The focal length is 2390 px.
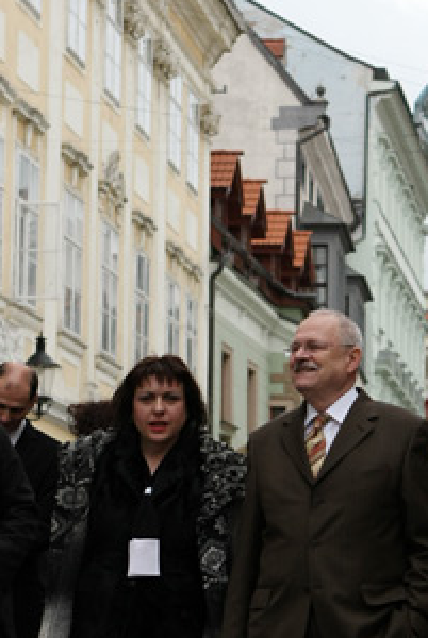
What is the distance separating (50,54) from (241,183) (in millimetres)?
16748

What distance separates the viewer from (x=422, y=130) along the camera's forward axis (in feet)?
261

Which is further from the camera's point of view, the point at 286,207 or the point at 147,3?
the point at 286,207

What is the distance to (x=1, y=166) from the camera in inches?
1058

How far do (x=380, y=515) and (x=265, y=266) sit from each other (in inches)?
1615

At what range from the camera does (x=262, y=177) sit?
53595 mm

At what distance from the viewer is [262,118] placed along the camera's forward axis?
53762 millimetres

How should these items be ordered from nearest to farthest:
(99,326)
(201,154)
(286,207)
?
1. (99,326)
2. (201,154)
3. (286,207)

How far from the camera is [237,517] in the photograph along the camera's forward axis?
7305mm

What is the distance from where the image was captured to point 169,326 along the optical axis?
3756 cm

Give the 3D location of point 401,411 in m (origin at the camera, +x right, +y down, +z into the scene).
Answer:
(0.57, 0.28, 7.24)

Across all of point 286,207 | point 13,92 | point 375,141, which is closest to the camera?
point 13,92

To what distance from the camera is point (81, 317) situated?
31226 millimetres

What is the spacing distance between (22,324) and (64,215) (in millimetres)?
2533

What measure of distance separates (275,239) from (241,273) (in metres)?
4.21

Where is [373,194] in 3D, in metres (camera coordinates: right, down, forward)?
(4.28, -3.34, 64.05)

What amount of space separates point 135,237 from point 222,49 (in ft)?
25.8

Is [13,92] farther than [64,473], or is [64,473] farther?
[13,92]

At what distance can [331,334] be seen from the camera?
7240 mm

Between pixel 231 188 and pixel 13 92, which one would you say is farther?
pixel 231 188

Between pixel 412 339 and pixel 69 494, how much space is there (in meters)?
69.5

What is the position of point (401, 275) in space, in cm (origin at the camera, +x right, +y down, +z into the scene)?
(555, -129, 7080)

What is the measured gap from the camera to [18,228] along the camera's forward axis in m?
27.7
